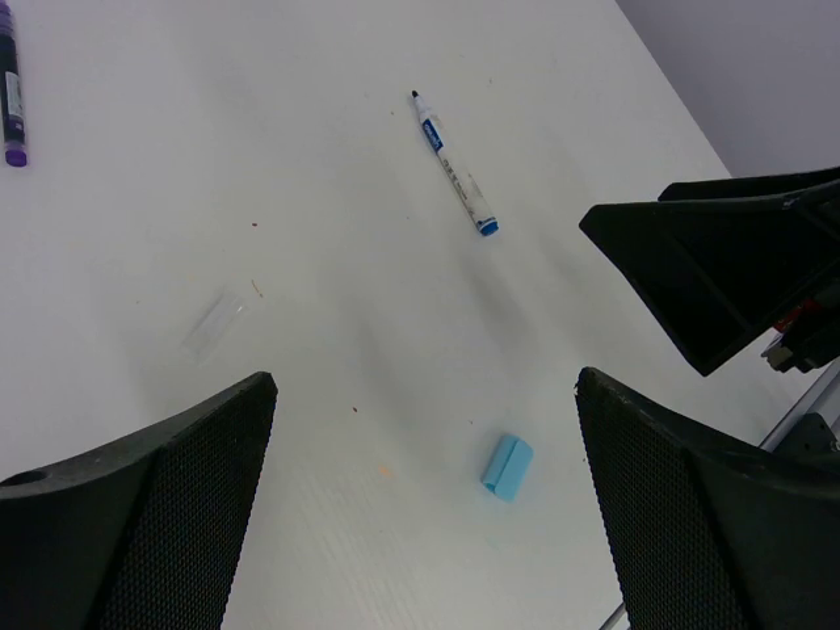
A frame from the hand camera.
In the gripper's forward direction, the gap from the tips to the blue-and-white pen measures 26.5 centimeters.
The blue-and-white pen lies to the gripper's right.
